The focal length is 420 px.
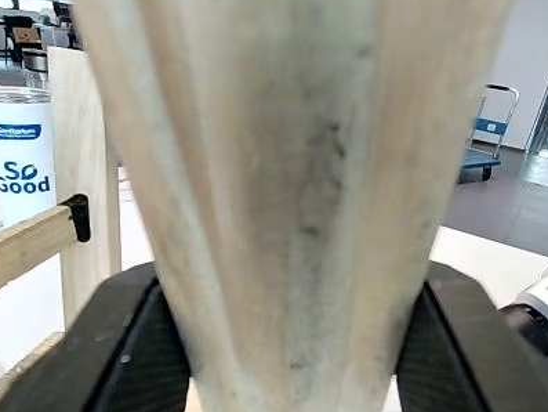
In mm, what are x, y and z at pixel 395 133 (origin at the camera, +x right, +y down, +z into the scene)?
(16, -9, 55)

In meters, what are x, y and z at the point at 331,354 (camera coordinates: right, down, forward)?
(0.010, 0.026, 0.071)

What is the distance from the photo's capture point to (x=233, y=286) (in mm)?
66

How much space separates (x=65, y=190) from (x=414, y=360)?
10.19 inches

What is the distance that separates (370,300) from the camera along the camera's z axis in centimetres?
6.8

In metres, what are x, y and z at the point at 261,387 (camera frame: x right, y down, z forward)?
(-0.002, 0.034, 0.076)

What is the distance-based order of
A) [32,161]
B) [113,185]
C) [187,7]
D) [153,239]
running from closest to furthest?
[187,7]
[153,239]
[113,185]
[32,161]

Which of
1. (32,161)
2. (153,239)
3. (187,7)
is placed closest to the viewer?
(187,7)

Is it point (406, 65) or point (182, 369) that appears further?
point (182, 369)

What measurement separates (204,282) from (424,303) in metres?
0.037

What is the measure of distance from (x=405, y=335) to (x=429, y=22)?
0.054m

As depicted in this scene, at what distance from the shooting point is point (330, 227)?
0.060 meters

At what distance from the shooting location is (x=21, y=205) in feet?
1.616

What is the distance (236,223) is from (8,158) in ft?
1.635

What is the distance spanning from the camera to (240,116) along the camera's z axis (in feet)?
0.174

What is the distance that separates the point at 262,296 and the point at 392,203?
0.081 ft

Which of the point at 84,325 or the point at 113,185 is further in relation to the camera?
the point at 113,185

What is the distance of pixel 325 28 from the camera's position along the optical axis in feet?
0.156

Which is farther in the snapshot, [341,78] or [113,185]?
[113,185]

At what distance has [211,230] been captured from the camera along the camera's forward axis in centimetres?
6.2

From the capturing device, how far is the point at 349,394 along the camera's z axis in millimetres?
78

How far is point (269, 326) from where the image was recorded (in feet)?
0.223

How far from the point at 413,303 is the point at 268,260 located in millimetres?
29
